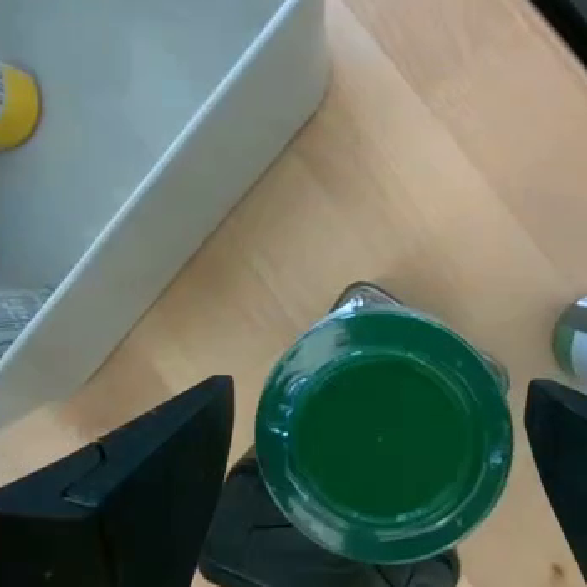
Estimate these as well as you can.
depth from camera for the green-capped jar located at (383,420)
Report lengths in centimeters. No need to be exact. 9 cm
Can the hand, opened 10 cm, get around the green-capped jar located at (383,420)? Yes
